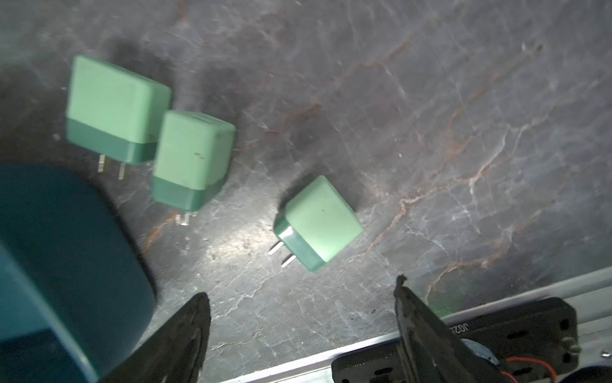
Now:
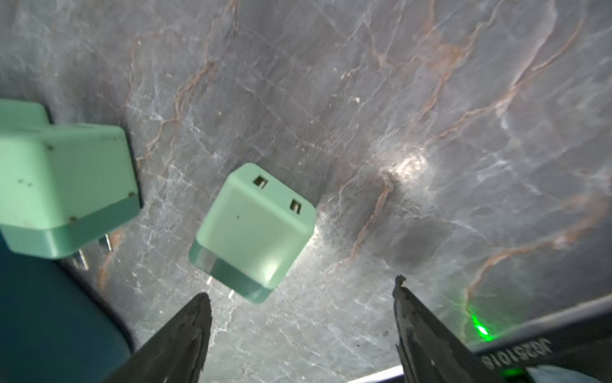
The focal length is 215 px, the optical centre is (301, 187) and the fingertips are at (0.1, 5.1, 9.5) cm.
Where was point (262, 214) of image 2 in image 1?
[339, 213]
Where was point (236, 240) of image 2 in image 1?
[315, 226]
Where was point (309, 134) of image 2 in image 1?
[365, 167]
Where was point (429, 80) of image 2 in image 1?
[441, 156]
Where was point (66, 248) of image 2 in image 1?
[194, 206]
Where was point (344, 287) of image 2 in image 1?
[355, 273]
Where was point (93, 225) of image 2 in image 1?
[207, 194]
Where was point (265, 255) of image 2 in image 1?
[330, 240]
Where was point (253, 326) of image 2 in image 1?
[276, 296]
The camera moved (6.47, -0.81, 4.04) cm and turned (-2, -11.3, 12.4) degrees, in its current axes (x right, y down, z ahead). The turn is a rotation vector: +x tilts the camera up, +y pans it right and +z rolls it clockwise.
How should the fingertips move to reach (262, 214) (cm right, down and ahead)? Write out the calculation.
In image 1: (339, 213)
Lens distortion: small
Without the rotation = (339, 213) rotated by (2, 11.3, -12.4) degrees = (389, 193)
Shift in x = 389 - 262 = 127 px
Pixels from centre = 389 - 301 = 88 px
Depth = (focal length * move right - pixels from centre * move ahead) / shift = (215 * 6.47 - 88 * 4.04) / 127 = (1391.05 - 355.52) / 127 = 1035.53 / 127 = 8.2 cm
Right of the camera = (x - centre x) * depth / focal length = (262 - 301) * 8.2 / 215 = -1.5 cm
Down from the camera = (y - centre y) * depth / focal length = (214 - 187) * 8.2 / 215 = 1.0 cm
Offset = (right, down, depth) - fingertips = (-1.5, 1.0, 8.2) - (0.1, 5.1, 9.5) = (-1.6, -4.1, -1.3) cm
Would closing now pinch that exact spot? no
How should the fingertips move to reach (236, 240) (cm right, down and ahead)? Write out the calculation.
In image 1: (315, 226)
Lens distortion: small
Without the rotation = (315, 226) rotated by (2, 11.3, -12.4) degrees = (366, 211)
Shift in x = 366 - 236 = 130 px
Pixels from centre = 366 - 301 = 65 px
Depth = (focal length * move right - pixels from centre * move ahead) / shift = (215 * 6.47 - 65 * 4.04) / 130 = (1391.05 - 262.6) / 130 = 1128.45 / 130 = 8.7 cm
Right of the camera = (x - centre x) * depth / focal length = (236 - 301) * 8.7 / 215 = -2.6 cm
Down from the camera = (y - centre y) * depth / focal length = (240 - 187) * 8.7 / 215 = 2.1 cm
Offset = (right, down, depth) - fingertips = (-2.6, 2.1, 8.7) - (0.1, 5.1, 9.5) = (-2.7, -3.0, -0.8) cm
Would closing now pinch that exact spot? no
